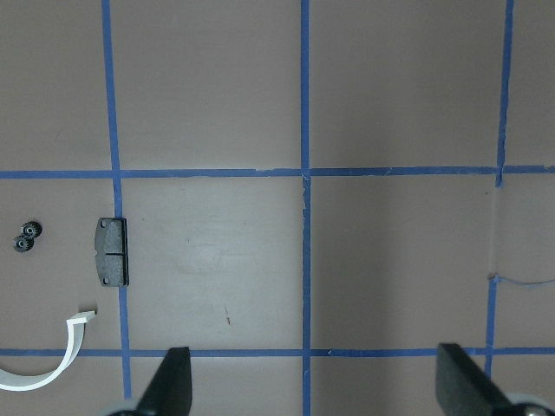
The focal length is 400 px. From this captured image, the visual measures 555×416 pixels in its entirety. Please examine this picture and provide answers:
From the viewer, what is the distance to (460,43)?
0.48m

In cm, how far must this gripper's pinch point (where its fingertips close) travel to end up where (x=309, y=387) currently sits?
41.8

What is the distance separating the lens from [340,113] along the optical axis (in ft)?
1.62

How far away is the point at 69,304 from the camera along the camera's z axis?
1.727ft

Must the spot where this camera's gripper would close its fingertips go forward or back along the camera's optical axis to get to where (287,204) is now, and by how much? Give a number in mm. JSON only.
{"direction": "forward", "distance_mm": 347}

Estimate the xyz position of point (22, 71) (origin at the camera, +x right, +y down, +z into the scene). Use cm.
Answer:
(-31.5, -17.0, 49.1)

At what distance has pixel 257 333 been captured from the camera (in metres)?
0.53

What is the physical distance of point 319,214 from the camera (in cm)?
50.8

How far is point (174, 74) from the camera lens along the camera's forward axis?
1.605 feet

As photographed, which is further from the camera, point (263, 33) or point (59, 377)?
point (59, 377)

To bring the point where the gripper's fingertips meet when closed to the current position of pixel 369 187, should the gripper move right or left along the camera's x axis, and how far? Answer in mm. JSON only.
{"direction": "right", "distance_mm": 100}

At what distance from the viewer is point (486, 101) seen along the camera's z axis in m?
0.49

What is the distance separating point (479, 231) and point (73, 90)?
53.6 centimetres

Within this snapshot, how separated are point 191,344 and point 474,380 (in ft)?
1.53

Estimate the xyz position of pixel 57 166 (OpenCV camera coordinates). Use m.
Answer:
(-0.279, -0.054, 0.505)

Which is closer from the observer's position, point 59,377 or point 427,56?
point 427,56

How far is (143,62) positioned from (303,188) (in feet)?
0.81

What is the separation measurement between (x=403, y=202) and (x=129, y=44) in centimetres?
38.7

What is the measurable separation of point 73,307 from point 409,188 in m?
0.46

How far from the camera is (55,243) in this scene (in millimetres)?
517

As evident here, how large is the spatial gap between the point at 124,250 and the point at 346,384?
0.34 metres

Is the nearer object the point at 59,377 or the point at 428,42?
the point at 428,42

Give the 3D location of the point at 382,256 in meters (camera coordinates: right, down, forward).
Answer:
(0.132, 0.059, 0.514)

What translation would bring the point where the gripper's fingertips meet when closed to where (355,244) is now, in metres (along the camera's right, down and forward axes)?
(0.084, -0.013, 0.352)

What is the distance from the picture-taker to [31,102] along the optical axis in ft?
1.63
